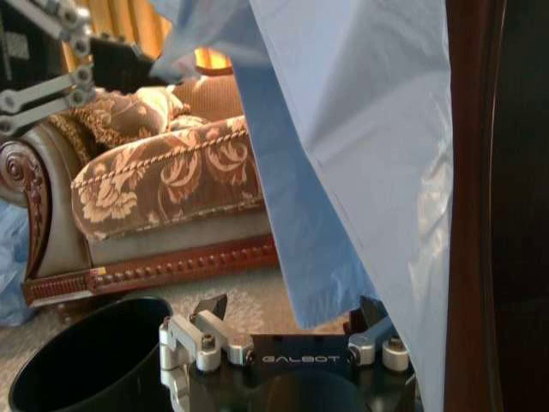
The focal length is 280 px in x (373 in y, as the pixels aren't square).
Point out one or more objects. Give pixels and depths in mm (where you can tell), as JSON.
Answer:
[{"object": "trash bin", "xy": [94, 365], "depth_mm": 512}, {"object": "bag", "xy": [360, 146]}]

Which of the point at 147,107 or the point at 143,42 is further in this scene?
the point at 143,42

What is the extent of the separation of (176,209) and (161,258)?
0.201 meters

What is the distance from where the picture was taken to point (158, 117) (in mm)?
1187

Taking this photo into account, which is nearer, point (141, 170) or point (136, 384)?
point (136, 384)

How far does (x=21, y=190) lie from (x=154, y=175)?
0.492 meters

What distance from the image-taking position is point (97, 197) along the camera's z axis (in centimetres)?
89.3

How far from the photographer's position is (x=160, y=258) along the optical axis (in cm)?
101.1

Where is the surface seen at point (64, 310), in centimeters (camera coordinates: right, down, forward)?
(-81.2, 28.4, 105.9)

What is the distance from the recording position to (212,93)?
171.5 centimetres

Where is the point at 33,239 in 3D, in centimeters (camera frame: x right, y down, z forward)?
(-87.4, 7.7, 99.2)

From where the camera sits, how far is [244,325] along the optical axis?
0.864m

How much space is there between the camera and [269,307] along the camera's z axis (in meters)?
0.923

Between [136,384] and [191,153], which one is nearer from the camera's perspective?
[136,384]

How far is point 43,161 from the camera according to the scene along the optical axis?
0.942m

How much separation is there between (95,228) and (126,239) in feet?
0.335

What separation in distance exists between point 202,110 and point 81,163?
81.4 cm

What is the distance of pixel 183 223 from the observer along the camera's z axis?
0.976 m
